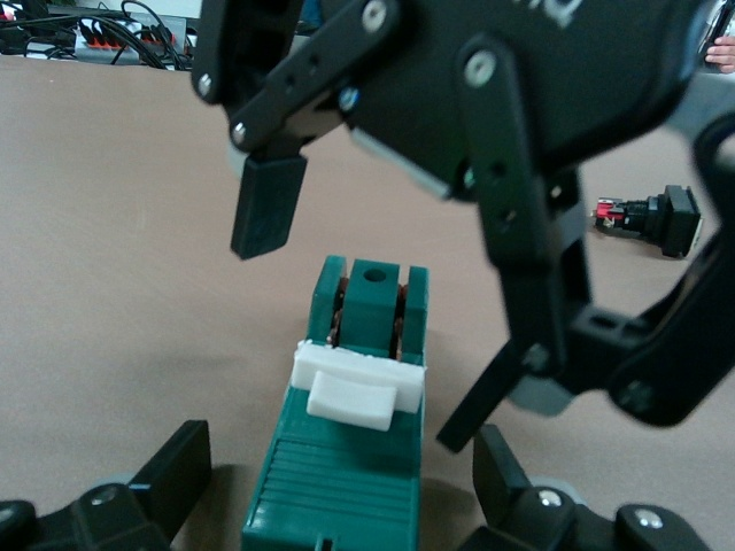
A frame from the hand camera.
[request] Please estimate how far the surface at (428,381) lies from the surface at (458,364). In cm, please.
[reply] 1.9 centimeters
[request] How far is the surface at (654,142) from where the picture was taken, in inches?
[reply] 20.7 inches
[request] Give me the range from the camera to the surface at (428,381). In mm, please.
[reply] 191 millimeters
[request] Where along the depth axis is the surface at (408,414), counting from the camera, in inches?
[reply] 5.3 inches
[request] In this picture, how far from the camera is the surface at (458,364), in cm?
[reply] 20.0 centimeters
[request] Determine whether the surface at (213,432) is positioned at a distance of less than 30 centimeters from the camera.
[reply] yes
